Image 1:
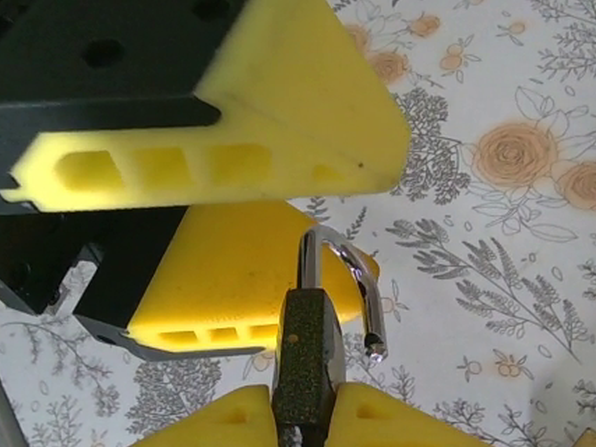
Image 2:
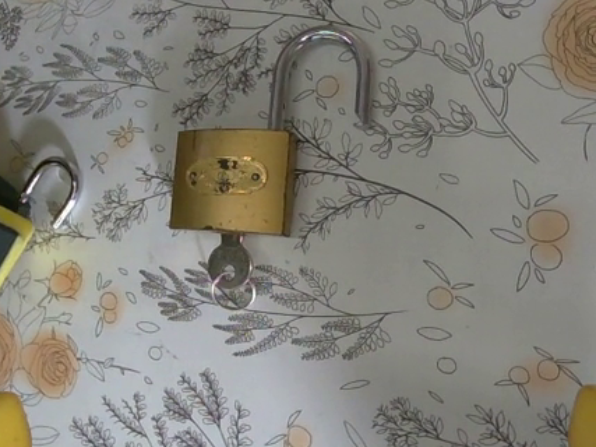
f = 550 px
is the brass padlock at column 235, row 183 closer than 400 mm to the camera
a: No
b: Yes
b
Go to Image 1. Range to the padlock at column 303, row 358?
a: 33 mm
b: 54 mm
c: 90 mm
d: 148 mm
c
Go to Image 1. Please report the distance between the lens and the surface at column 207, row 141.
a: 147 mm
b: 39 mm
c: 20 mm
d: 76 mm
d
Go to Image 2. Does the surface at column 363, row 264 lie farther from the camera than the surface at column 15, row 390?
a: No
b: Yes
a
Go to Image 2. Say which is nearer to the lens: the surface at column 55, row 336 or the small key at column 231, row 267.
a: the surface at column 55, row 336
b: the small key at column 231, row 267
b
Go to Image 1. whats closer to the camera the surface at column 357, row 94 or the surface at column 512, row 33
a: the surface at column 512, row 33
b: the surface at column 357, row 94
b
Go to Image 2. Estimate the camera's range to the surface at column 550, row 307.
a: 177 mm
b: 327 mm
a
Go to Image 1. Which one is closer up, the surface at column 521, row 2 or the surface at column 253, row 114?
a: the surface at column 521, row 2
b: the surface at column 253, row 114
b
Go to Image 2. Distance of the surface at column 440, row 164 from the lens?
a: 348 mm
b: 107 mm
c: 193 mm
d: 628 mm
c
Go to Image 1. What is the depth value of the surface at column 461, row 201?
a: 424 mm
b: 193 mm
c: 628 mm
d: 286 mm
d
